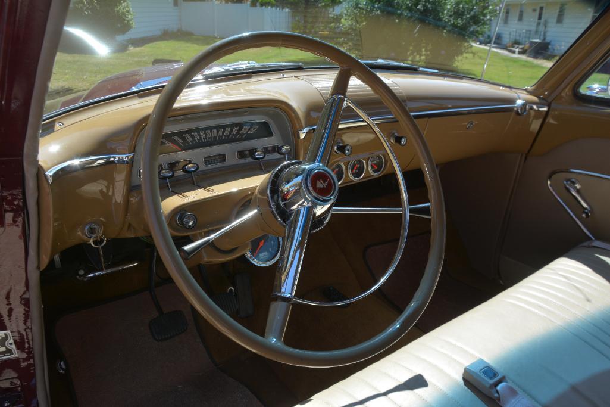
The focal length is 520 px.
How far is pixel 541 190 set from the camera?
258 centimetres

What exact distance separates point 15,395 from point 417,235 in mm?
2166

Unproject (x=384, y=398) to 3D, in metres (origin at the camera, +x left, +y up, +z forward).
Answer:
(-0.18, -0.45, 1.18)

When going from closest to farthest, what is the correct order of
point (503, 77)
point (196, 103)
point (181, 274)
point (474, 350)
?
point (181, 274)
point (474, 350)
point (196, 103)
point (503, 77)

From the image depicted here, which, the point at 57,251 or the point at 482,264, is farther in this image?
the point at 482,264

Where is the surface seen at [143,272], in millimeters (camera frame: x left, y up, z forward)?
(705, -301, 2246)

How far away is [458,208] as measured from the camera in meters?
3.04

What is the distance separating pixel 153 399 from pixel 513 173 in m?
2.03

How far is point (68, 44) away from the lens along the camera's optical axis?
1265mm

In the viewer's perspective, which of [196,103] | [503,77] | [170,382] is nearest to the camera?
[196,103]

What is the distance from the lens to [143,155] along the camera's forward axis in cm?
100

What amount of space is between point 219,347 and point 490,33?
1.86m

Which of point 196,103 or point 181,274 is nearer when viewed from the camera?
point 181,274

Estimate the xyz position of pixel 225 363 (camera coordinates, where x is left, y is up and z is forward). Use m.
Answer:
(0.33, -0.67, 2.15)

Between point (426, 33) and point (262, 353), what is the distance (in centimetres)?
186

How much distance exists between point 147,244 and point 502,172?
1.85 m

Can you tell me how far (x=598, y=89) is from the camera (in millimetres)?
2309

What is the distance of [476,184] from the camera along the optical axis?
288 centimetres

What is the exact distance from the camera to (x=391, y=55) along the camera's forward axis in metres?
2.39

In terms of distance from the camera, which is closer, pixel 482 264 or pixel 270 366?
pixel 270 366

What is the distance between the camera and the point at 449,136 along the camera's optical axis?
7.63 ft

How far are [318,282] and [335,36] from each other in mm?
1219

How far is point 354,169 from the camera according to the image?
202 cm
